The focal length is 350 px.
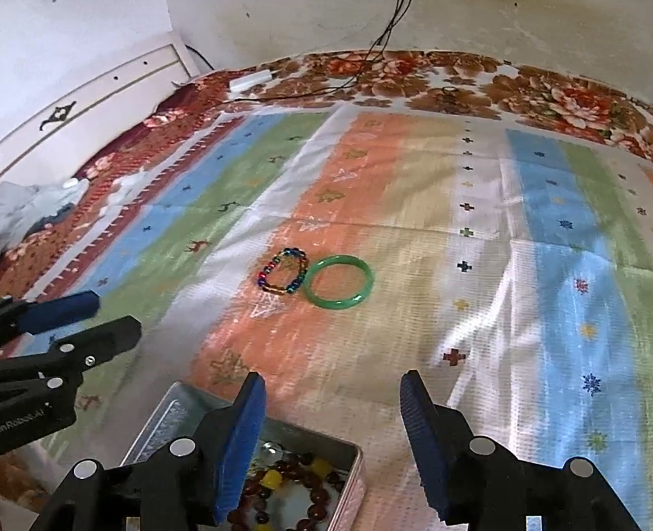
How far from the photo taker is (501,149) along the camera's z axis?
543 mm

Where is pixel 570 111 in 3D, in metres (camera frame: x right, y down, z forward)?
(0.603, -0.409, 0.645)

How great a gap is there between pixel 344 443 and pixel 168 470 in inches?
4.87

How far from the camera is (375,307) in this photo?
32.7 cm

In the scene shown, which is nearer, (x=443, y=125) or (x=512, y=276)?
(x=512, y=276)

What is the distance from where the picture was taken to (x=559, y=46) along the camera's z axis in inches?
26.42

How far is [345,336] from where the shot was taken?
1.009 ft

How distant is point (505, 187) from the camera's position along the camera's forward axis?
0.448 metres

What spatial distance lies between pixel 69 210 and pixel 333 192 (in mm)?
590

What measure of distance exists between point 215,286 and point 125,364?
0.134 m

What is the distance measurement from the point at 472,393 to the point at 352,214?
27.3 centimetres

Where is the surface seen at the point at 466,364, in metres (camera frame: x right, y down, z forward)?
(0.117, 0.082, 0.264)

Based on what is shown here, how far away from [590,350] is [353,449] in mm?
250

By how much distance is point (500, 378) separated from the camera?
249mm

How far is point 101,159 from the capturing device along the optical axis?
2.527 ft

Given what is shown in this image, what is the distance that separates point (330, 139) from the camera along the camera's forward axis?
624mm

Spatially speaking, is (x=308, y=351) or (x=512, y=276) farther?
(x=512, y=276)

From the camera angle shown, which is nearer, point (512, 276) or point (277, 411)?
point (277, 411)

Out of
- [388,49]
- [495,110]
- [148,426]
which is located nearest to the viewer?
[148,426]

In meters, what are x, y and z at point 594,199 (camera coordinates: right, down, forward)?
(0.418, -0.117, 0.416)

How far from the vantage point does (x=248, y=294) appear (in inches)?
14.20

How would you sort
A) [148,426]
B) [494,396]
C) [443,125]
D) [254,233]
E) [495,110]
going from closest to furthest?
[148,426] → [494,396] → [254,233] → [443,125] → [495,110]

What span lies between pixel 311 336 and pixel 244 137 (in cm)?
55.1
